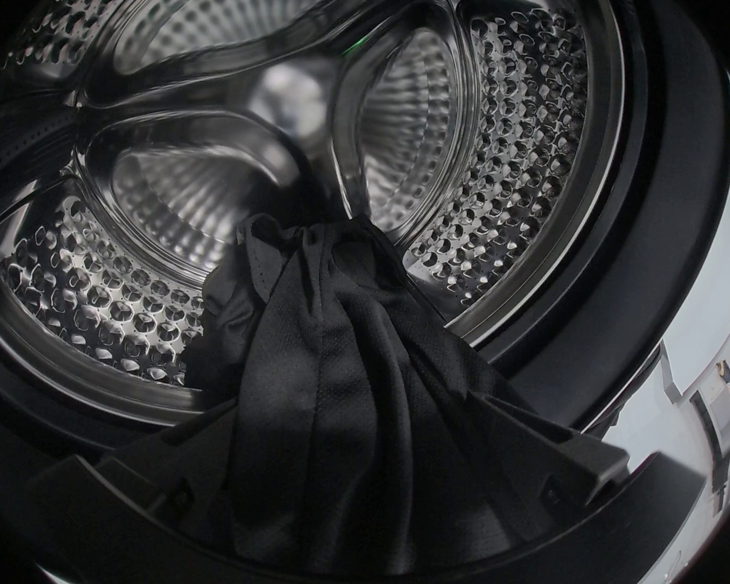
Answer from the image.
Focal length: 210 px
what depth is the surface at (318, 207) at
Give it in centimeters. ~24.1 cm
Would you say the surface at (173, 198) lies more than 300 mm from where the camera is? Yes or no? No
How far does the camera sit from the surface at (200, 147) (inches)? ~6.0 in
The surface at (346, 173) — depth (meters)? ~0.225 m
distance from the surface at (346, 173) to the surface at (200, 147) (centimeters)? ~16.2 cm
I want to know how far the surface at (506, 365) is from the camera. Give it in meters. ~0.104 m
